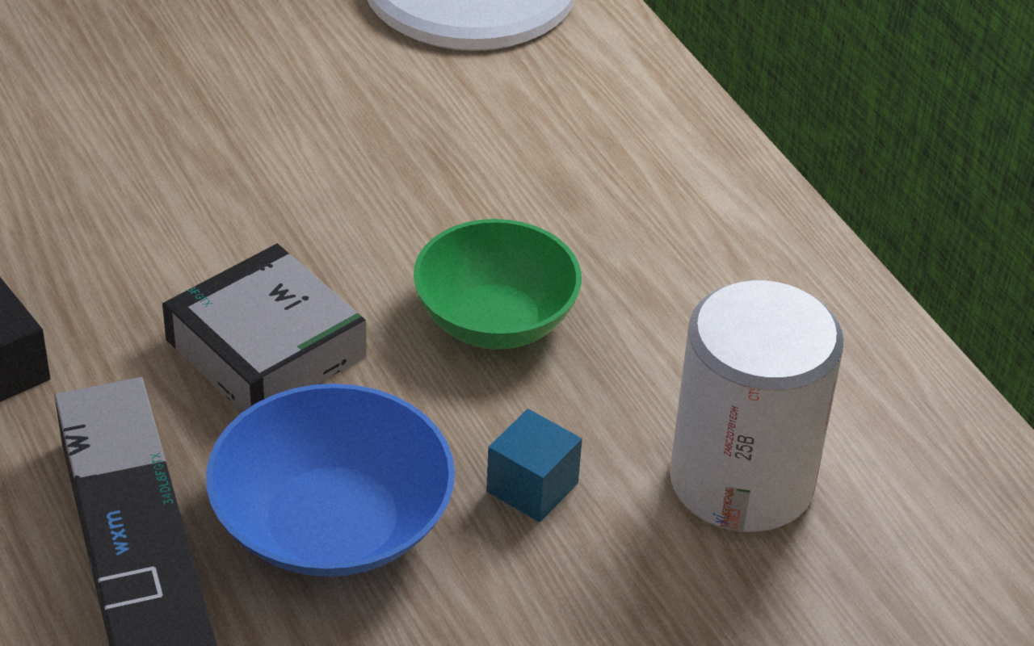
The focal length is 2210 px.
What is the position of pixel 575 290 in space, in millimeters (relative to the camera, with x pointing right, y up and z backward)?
(31, 17, -1174)

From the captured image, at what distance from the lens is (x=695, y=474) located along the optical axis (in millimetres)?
1085

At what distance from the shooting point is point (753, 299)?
106.2cm

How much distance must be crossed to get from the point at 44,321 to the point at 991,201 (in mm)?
623

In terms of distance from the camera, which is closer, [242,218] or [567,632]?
[567,632]

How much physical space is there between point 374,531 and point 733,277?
0.900 feet

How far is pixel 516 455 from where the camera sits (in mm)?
1087

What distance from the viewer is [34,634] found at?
1.04m

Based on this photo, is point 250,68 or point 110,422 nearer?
point 110,422

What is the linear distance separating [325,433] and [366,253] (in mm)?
154

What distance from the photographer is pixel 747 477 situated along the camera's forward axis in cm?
106.8

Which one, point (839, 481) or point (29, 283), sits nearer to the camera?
point (839, 481)

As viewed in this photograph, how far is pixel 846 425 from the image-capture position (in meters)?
1.16

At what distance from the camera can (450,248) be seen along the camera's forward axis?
1.21 m

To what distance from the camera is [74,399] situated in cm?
109.6

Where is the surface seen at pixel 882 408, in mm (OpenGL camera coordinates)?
(193, -45, -1167)

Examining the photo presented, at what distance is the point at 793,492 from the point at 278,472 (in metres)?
0.26

